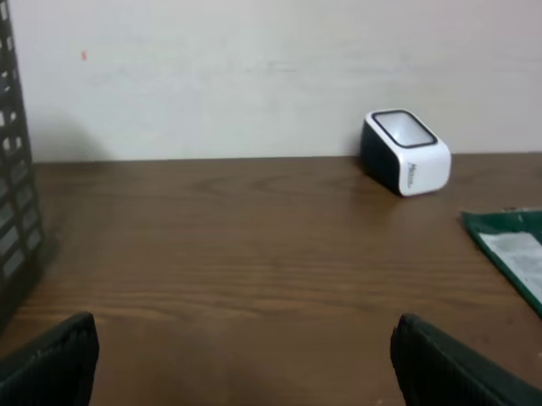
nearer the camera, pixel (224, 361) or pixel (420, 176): Pixel (224, 361).
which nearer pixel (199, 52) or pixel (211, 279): Pixel (211, 279).
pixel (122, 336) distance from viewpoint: 11.5 inches.
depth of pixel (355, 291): 14.0 inches.
